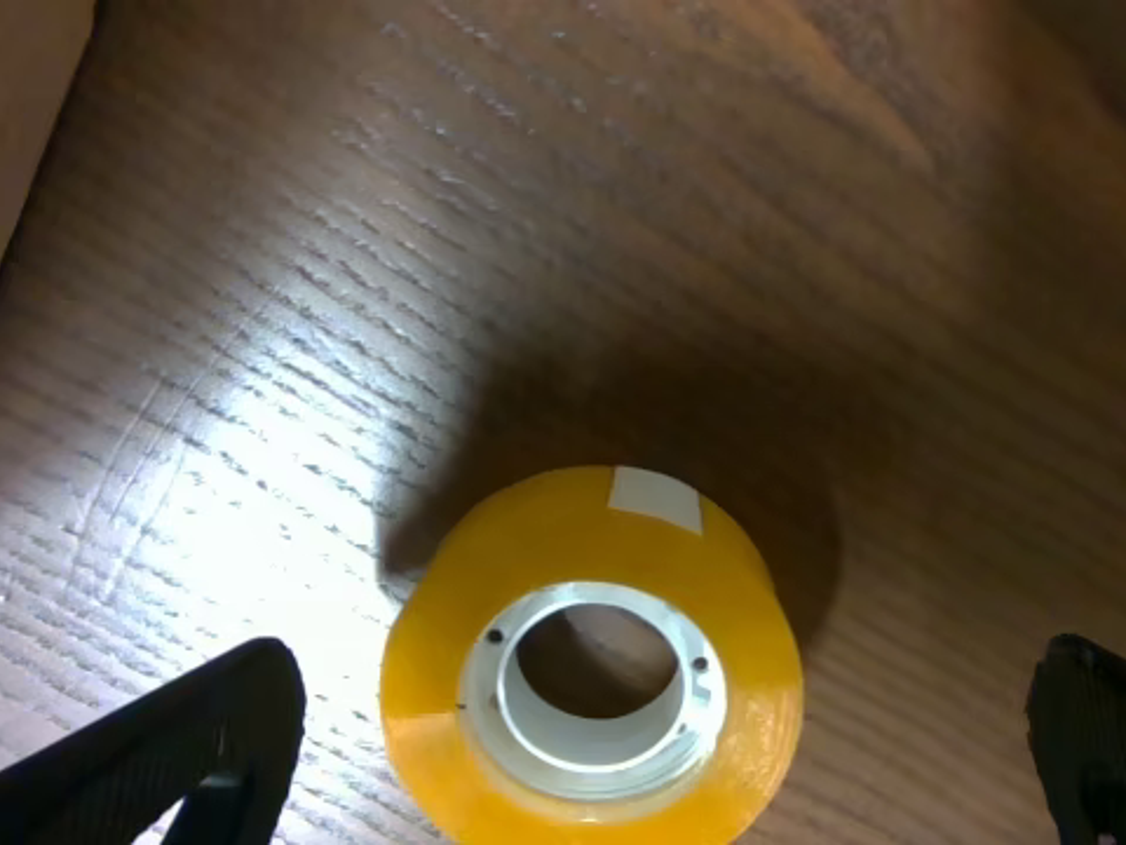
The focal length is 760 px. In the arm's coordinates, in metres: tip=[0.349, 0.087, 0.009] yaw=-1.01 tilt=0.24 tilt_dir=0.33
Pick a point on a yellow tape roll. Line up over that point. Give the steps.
Yellow tape roll: at (601, 536)
Spot straight below the gripper: (646, 617)
Offset right in the image ~ -0.007 m
Offset up in the image ~ 0.020 m
Image right, in the arm's axes = (cos(yaw), sin(yaw)) = (cos(-1.01), sin(-1.01)) = (0.532, -0.847)
Image up, in the arm's axes = (-sin(yaw), cos(yaw)) = (0.847, 0.532)
Move = offset right * image right + offset up * image up = -0.007 * (0.532, -0.847) + 0.020 * (0.847, 0.532) = (0.013, 0.017) m
Goal = tip + move = (0.349, 0.087) + (0.013, 0.017) = (0.362, 0.104) m
Length of the move = sqrt(0.013**2 + 0.017**2) = 0.021 m
Lined up before the move (within 0.02 m)? 0.021 >= 0.02, so no
